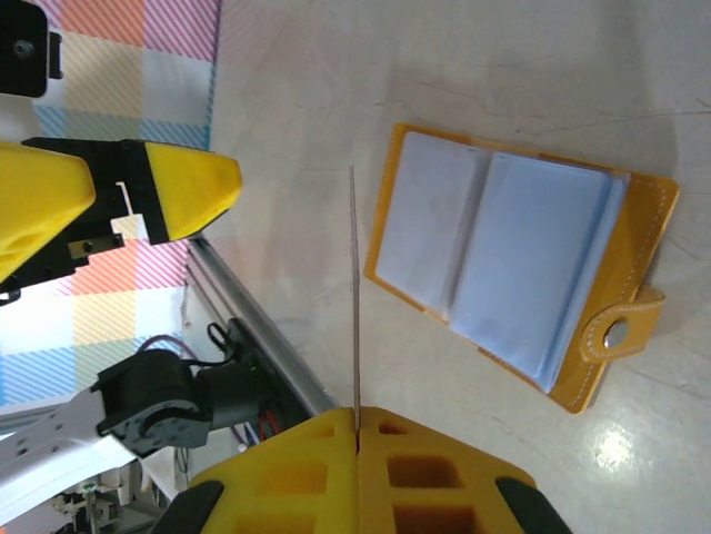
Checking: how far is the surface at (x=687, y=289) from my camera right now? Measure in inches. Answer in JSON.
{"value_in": 6.3}
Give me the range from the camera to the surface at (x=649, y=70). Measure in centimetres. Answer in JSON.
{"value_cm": 16.5}
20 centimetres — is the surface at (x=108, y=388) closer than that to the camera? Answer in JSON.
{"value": false}
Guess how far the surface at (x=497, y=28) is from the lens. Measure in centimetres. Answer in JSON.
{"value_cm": 21.8}
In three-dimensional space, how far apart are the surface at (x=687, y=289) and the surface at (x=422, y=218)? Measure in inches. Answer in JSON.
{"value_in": 5.2}
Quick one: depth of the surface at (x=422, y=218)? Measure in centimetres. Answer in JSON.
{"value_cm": 25.6}
